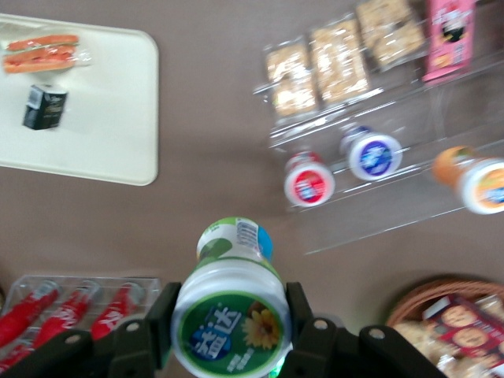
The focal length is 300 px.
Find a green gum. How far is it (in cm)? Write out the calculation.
Position in the image: (231, 313)
Edge pixels: (177, 297), (285, 297)
Size in the image = 285 - 177 = 108 px
Actual size: about 4.7 cm
Depth = focal length * actual size / size in the image = 300 * 4.7 / 108 = 13.1 cm
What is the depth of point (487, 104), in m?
0.484
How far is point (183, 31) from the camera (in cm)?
48.8
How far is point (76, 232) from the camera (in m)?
0.636
